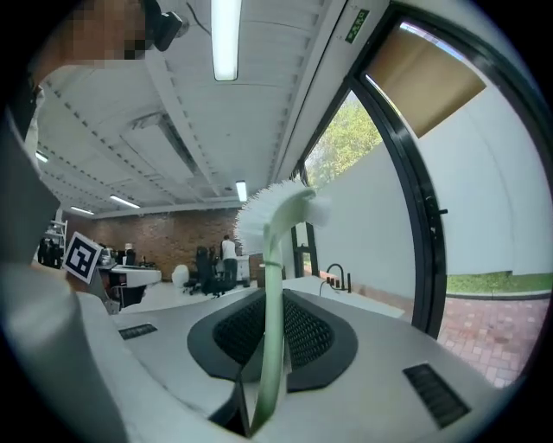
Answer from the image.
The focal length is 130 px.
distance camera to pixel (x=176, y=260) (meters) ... 4.14
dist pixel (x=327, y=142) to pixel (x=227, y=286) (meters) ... 3.19
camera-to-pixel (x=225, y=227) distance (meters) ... 4.79
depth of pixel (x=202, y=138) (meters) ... 2.15
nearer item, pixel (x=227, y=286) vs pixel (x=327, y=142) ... pixel (x=327, y=142)
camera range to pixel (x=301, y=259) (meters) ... 3.27
